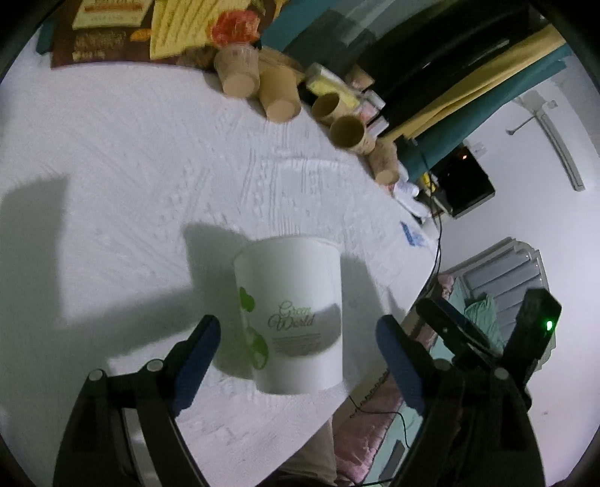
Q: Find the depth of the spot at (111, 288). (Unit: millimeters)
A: 105mm
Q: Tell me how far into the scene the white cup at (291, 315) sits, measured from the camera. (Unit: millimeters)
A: 111mm
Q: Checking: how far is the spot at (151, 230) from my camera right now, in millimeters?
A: 138mm
